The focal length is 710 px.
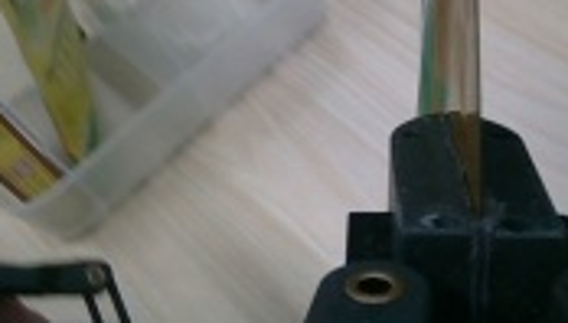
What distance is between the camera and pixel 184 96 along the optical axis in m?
0.392

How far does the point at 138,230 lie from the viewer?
404 millimetres

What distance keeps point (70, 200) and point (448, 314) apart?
323 millimetres

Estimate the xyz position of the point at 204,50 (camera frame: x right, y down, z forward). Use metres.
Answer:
(-0.050, -0.072, 0.465)

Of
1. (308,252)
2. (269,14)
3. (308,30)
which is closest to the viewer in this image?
(308,252)

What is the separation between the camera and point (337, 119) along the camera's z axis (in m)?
0.408

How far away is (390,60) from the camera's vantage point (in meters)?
0.421

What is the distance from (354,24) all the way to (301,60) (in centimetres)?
4.1

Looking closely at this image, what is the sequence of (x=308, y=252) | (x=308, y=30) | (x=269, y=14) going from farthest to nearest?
1. (x=308, y=30)
2. (x=269, y=14)
3. (x=308, y=252)

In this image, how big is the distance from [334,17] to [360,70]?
4.9cm

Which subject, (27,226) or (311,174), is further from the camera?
(27,226)

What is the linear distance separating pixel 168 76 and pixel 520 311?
402 millimetres

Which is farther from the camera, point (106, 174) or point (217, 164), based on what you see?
point (217, 164)

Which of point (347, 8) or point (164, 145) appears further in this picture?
point (347, 8)

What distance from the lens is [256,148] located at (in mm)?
412

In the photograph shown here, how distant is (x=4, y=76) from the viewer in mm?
473

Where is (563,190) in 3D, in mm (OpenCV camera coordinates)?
(141, 15, 346)

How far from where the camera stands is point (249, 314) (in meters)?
0.359

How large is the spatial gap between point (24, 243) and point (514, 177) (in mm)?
377

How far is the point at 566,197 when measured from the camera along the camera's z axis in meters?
0.344

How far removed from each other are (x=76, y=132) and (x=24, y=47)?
0.071 meters

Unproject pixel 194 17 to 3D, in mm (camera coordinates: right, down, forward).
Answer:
(-59, -97, 482)

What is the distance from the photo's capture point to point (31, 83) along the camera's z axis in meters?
0.486
